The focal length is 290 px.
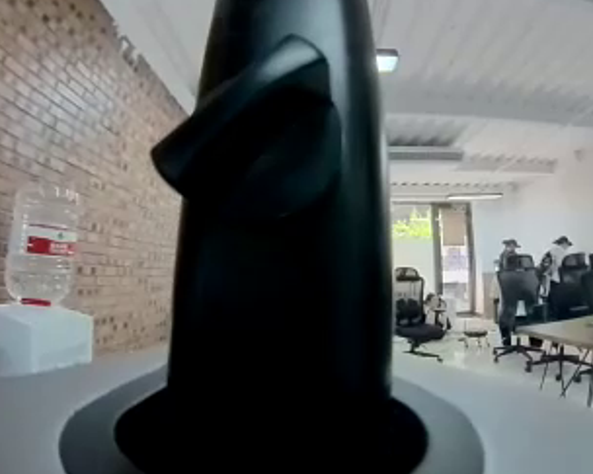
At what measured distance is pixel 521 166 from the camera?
373.0cm

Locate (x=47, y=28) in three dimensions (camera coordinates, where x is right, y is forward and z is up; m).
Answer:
(-0.976, 0.753, 0.782)

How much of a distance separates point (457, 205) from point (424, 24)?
3143 millimetres

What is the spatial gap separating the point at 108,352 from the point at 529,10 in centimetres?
327.6

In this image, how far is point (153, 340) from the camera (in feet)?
5.822

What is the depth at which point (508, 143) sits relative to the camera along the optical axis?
334.4 cm

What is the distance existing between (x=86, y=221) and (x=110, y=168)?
30.8cm

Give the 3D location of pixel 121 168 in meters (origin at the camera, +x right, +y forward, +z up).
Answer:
(-0.943, 1.412, 0.349)

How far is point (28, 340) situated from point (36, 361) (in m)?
0.062

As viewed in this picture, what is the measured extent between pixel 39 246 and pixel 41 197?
0.153 m

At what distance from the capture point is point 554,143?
126.23 inches

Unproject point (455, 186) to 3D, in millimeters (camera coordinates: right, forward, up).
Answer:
(2363, 4040, 703)

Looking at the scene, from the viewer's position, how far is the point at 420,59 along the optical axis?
1.990 meters

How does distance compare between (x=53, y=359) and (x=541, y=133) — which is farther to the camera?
(x=541, y=133)

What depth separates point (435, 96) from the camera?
248.9cm

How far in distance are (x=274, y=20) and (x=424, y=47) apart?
7.980 ft

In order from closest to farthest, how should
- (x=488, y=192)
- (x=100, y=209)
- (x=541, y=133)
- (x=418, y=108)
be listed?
(x=100, y=209) → (x=418, y=108) → (x=541, y=133) → (x=488, y=192)

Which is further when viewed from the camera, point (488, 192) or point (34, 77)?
point (488, 192)

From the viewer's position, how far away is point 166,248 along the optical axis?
196.0cm

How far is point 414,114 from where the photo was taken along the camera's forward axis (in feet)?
8.218

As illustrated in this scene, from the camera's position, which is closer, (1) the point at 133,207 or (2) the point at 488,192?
(1) the point at 133,207

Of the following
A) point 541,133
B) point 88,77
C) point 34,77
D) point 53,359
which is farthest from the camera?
point 541,133

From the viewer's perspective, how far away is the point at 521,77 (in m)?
2.027
